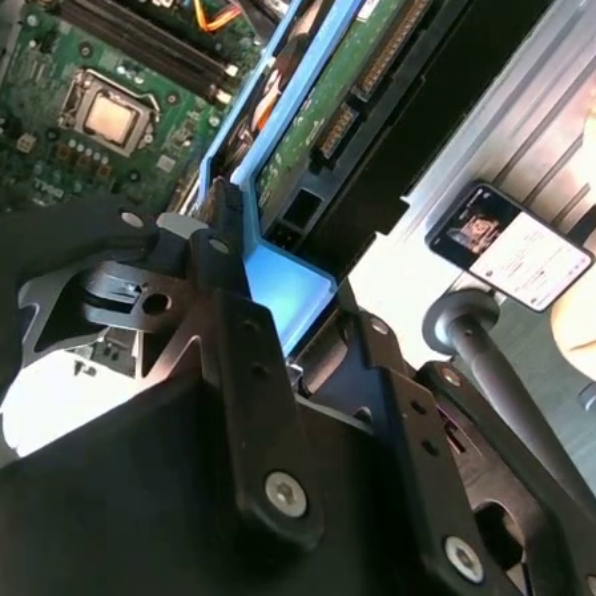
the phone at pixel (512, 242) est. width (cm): 7.7
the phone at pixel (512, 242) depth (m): 0.499
